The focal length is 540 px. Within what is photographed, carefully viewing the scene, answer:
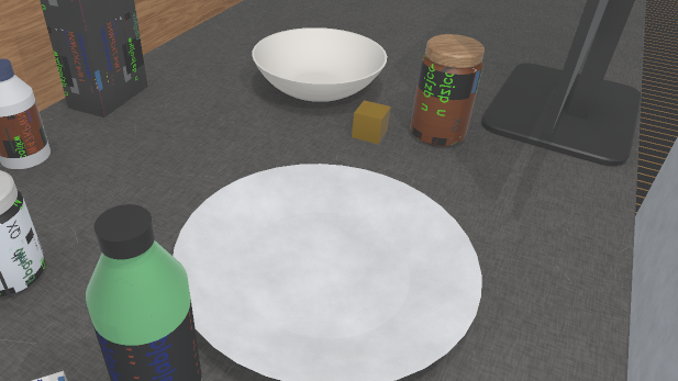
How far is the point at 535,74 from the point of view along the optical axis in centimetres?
81.9

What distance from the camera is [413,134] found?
0.672 metres

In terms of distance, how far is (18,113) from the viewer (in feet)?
1.766

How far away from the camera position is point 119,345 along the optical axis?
0.298 metres

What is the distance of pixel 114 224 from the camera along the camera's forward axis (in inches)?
10.93

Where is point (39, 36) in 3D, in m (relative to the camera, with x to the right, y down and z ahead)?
(-0.425, -0.218, 0.727)

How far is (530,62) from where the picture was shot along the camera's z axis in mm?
877

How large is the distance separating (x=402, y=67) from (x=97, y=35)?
17.36 inches

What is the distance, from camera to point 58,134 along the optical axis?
0.632m

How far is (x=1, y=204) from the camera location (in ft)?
1.282

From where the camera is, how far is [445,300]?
17.94 inches

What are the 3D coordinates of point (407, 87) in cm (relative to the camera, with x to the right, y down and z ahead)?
(9.6, -14.8, 78.5)

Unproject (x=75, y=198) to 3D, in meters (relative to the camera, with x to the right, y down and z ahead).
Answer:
(-0.275, 0.008, 0.542)
